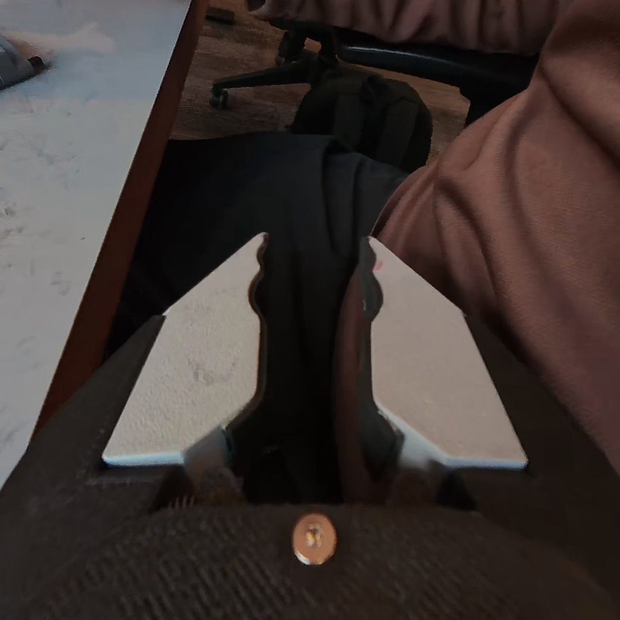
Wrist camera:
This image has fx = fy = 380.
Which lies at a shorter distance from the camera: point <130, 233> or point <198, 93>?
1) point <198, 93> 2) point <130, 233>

2) point <130, 233>

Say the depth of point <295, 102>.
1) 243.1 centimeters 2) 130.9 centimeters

2) 130.9 centimeters

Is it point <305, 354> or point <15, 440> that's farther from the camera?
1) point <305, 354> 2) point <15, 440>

1) point <305, 354>

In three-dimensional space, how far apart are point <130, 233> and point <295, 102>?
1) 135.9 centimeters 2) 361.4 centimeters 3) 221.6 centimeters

1) 135.9 centimeters

